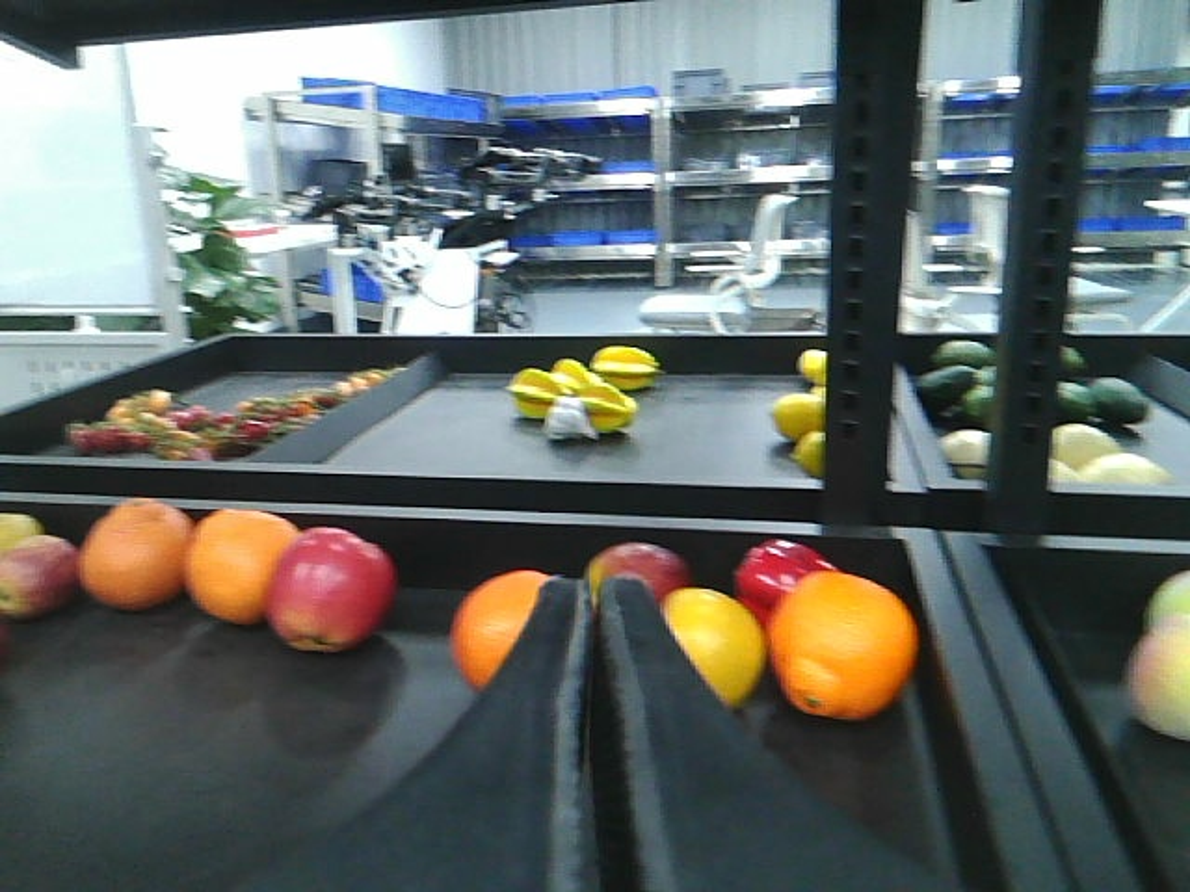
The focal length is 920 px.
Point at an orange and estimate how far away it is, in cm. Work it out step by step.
Position in the image: (841, 632)
Edges: (818, 714), (864, 578)
Size in pixels = √((864 - 818)² + (714 - 578)²) = 144 px
True size ≈ 9.3 cm
Depth = focal length × true size / size in pixels = 920 × 9.3 / 144 = 59.4 cm
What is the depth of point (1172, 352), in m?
1.381
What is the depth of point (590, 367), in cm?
156.0
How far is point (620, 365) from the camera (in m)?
1.455
